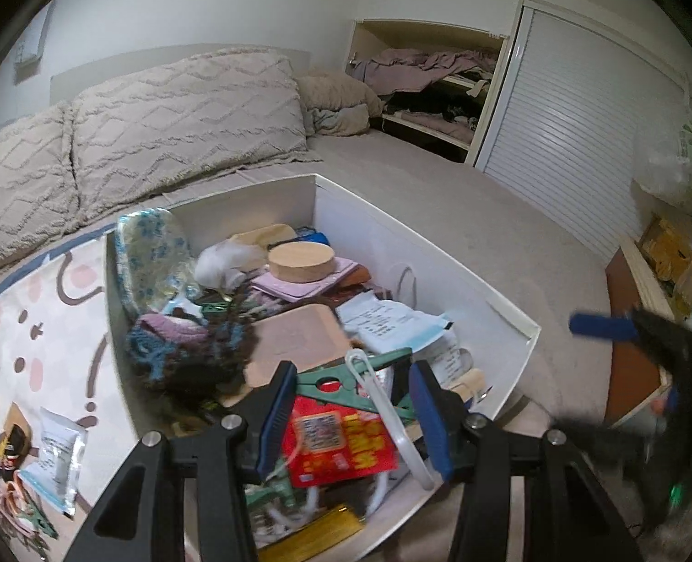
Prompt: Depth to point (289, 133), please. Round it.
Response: The z-distance from the camera to point (289, 133) is 73 cm.

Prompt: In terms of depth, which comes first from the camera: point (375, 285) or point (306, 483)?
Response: Depth-wise, of point (375, 285) and point (306, 483), the nearer is point (306, 483).

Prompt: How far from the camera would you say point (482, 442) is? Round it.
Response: Along the camera's viewing axis, point (482, 442) is 6 cm out.

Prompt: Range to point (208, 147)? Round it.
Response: From where the picture was taken, point (208, 147) is about 57 cm away.

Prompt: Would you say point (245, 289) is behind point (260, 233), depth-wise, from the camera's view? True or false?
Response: false

